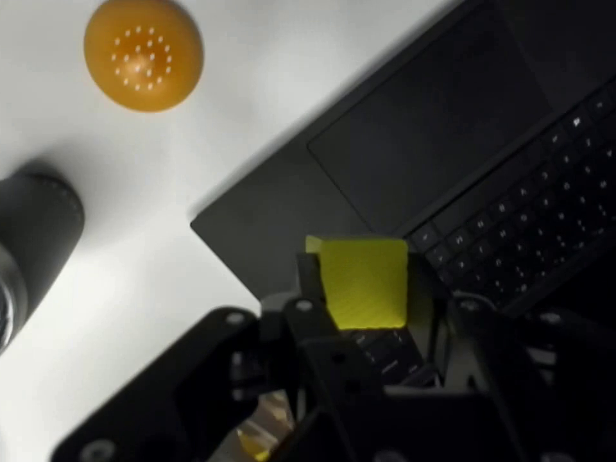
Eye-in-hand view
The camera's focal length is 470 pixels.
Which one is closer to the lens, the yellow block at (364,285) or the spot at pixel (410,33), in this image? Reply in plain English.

The closer one is the yellow block at (364,285).

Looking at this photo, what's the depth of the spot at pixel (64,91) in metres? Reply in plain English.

I'd say 0.281 m.

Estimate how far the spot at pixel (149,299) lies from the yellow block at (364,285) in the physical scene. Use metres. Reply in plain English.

Best guess: 0.231 m.

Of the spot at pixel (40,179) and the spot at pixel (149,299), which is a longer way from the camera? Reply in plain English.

The spot at pixel (149,299), it's more distant.

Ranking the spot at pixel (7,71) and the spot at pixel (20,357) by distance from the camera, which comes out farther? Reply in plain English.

I think the spot at pixel (20,357).

